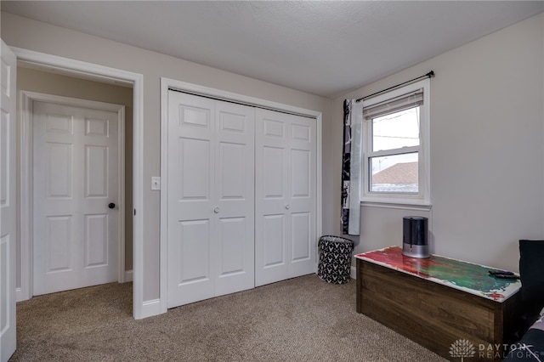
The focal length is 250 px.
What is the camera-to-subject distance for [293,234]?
9.98ft

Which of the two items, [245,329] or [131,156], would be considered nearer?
[245,329]

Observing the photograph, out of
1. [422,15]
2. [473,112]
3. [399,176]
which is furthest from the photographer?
[399,176]

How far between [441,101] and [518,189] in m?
0.91

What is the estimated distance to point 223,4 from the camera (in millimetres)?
1606

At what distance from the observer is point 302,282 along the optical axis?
2891mm

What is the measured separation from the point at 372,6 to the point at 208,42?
1.25 meters

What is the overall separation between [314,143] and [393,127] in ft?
3.04

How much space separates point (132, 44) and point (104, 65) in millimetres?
293

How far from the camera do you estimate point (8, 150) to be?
157 cm

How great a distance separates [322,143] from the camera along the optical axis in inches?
128

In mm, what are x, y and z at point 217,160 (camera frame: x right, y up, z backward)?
(-558, 212, -2514)

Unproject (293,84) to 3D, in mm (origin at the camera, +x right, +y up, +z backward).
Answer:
(253, 1127, -2887)

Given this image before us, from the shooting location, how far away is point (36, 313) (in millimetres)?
2156

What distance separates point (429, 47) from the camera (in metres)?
2.09

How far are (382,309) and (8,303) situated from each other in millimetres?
2639

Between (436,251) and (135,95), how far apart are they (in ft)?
9.83

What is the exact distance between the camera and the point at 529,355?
933 millimetres

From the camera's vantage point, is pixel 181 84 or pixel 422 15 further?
pixel 181 84

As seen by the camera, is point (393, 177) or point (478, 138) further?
point (393, 177)

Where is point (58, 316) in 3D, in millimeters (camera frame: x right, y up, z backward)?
(-1825, -1158, -2109)

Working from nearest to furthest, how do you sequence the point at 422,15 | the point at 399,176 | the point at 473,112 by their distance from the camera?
1. the point at 422,15
2. the point at 473,112
3. the point at 399,176

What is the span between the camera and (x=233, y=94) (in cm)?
258
